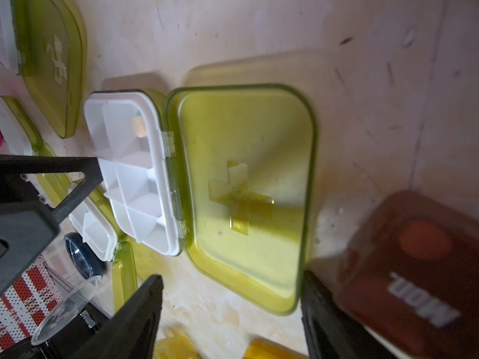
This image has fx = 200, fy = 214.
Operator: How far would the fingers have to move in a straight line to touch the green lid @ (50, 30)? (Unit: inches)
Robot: 7.9
